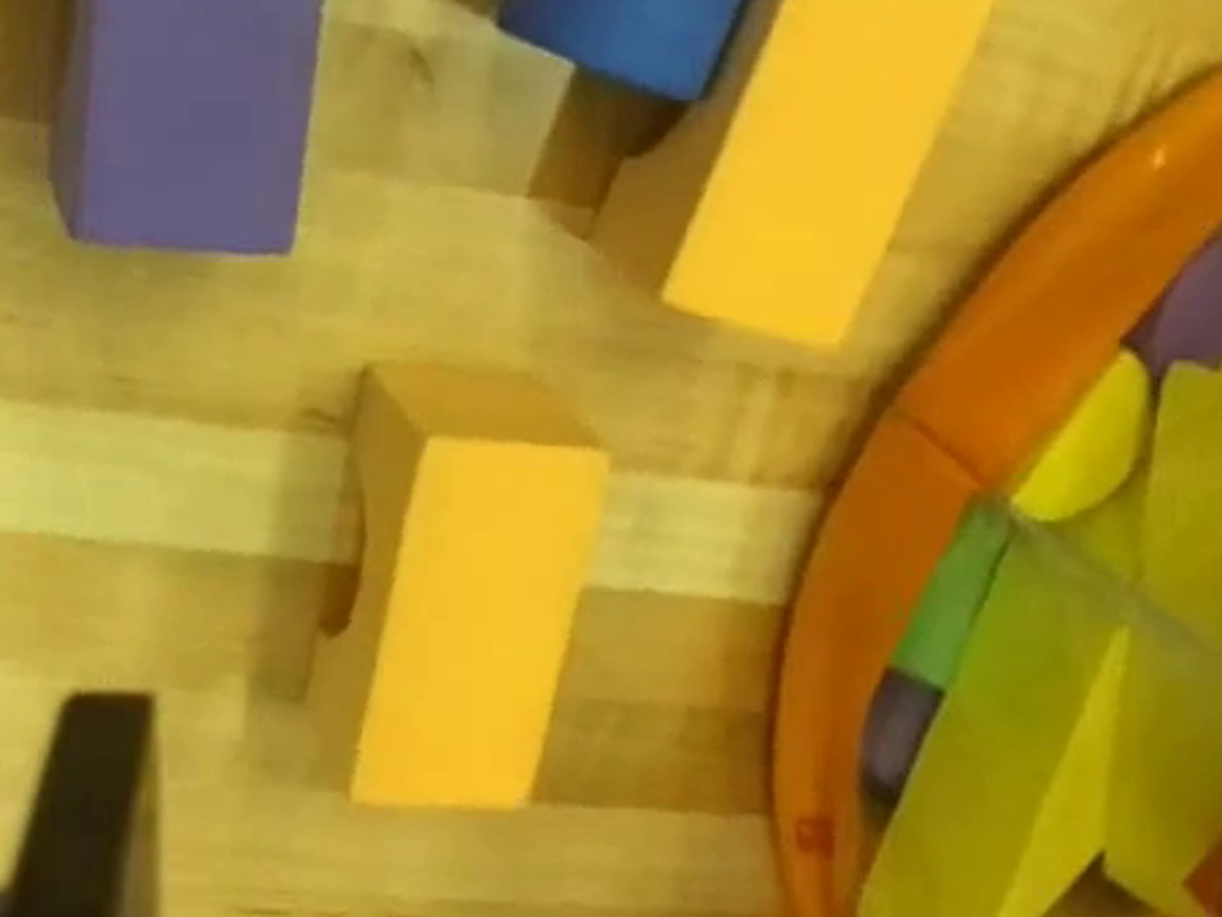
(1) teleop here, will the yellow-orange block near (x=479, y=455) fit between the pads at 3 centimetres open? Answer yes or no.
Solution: No
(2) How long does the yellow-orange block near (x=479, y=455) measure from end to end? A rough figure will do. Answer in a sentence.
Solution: The object referred to as the yellow-orange block near (x=479, y=455) is roughly 8 centimetres long.
